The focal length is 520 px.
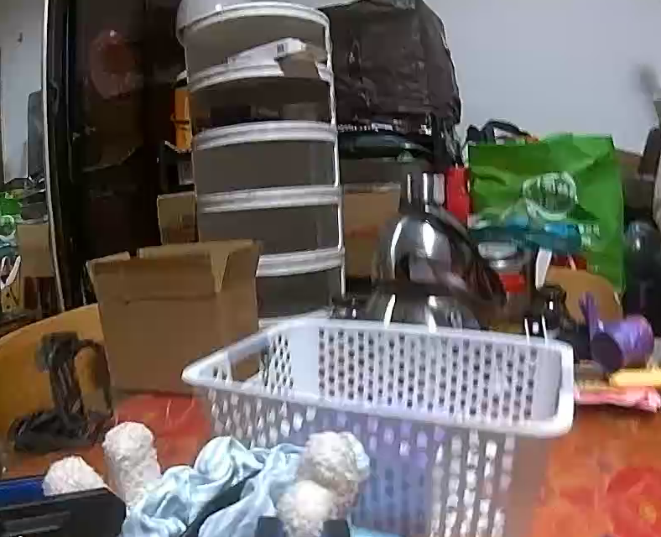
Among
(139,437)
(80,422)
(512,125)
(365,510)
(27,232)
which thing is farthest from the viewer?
(27,232)

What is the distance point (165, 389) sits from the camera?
0.70 m

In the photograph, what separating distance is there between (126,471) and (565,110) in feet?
5.12

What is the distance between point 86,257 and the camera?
1.17 meters

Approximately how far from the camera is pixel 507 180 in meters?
1.21

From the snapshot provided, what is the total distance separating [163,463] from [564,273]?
964 millimetres

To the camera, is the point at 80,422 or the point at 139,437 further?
the point at 80,422

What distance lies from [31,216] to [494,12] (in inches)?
68.52

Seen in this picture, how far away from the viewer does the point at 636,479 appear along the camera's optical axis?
423 millimetres

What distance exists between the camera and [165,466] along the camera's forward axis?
494 mm

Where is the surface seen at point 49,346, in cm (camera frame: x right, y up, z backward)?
(-32.5, -7.6, -53.2)

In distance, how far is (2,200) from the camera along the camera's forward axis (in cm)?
189.3

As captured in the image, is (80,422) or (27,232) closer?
(80,422)

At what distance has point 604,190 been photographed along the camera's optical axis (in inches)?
43.88

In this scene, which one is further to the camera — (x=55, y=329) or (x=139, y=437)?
(x=55, y=329)

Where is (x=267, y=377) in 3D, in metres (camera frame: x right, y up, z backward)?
(-0.065, -0.112, -0.521)

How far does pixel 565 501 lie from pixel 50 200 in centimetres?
113.8

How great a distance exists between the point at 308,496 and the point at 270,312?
683 millimetres

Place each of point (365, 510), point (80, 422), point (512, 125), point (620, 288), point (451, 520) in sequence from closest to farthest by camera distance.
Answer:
point (451, 520) → point (365, 510) → point (80, 422) → point (620, 288) → point (512, 125)

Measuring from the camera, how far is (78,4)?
41.40 inches

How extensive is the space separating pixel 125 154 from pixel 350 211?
633mm

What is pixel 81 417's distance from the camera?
56.0cm

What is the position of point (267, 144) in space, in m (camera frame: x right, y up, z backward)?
(-0.091, 0.189, -0.760)
